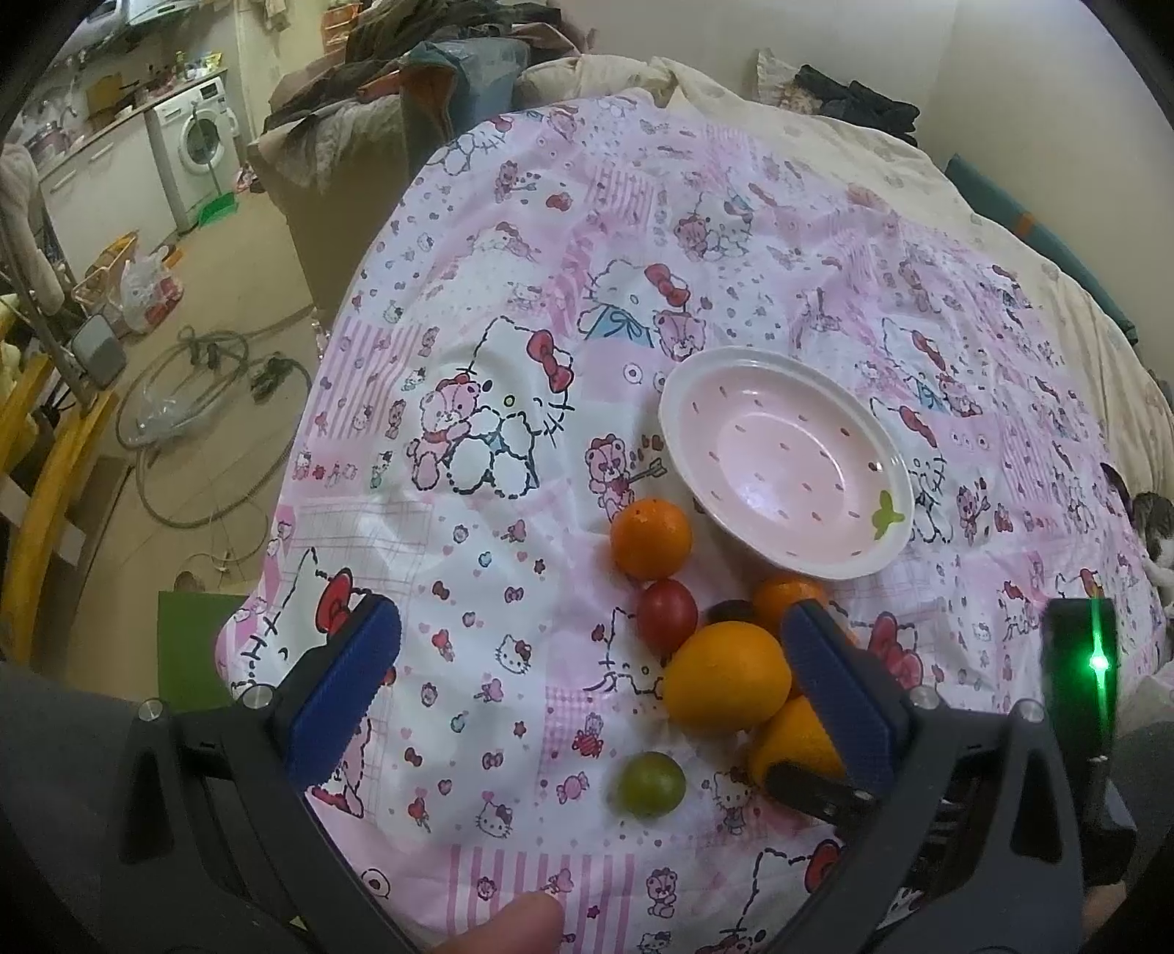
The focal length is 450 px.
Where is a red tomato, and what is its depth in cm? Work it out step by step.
Position in the image: (666, 616)
Endpoints: (641, 638), (689, 591)
Size in the image = √((689 − 641)² + (638 − 591)²) = 67 px
Physical size ≈ 3.4 cm
Depth = focal length × physical size / size in the image = 450 × 3.4 / 67 = 22.8 cm
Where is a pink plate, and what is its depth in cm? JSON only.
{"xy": [672, 431], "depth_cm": 26.9}
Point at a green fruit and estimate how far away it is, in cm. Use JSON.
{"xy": [649, 784], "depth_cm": 15.9}
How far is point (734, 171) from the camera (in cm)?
54.5
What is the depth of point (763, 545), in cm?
22.5
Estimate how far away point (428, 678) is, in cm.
17.9
